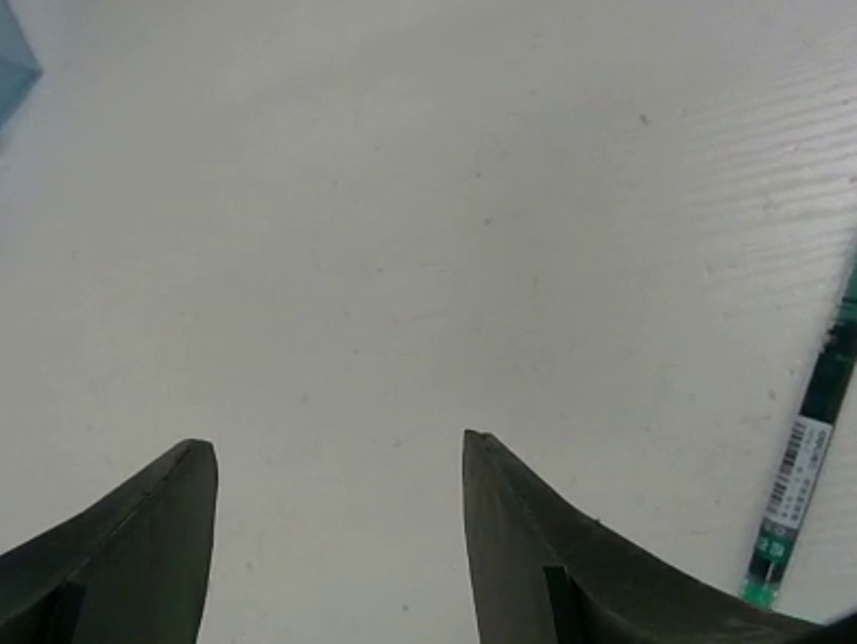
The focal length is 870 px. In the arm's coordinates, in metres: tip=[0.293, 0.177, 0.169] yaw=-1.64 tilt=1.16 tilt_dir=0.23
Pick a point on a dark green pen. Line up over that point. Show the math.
Dark green pen: pixel (829, 387)
Spot straight below the gripper: (611, 479)
Offset right in the picture ~ 0.063 m
Offset up in the picture ~ 0.022 m
Picture right, in the arm's axes = (cos(yaw), sin(yaw)) = (cos(-1.64), sin(-1.64)) = (-0.069, -0.998)
Picture up, in the arm's axes = (-sin(yaw), cos(yaw)) = (0.998, -0.069)
Move = offset right * picture right + offset up * picture up = 0.063 * (-0.069, -0.998) + 0.022 * (0.998, -0.069) = (0.018, -0.064) m
New position = tip + move = (0.293, 0.177) + (0.018, -0.064) = (0.311, 0.113) m
Distance to move = sqrt(0.018**2 + (-0.064)**2) = 0.066 m
Lined up to begin with (within 0.02 m)? 0.066 >= 0.02, so no
